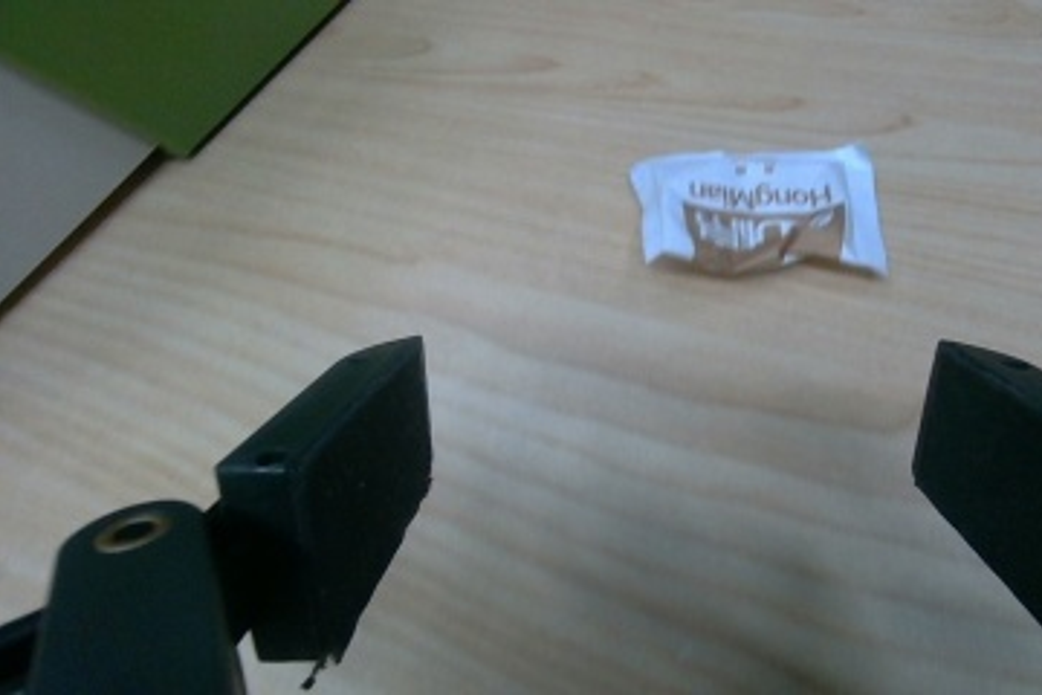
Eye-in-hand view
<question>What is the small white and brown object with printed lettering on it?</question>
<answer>A small sealed packet</answer>
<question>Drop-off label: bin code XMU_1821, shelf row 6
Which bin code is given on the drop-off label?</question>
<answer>The bin code on the label is XMU_1821.</answer>
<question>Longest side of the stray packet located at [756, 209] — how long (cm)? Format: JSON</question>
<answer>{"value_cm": 6.2}</answer>
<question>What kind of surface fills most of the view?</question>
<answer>A light wood-grain surface</answer>
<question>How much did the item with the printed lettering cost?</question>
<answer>I can't tell its price from the photo.</answer>
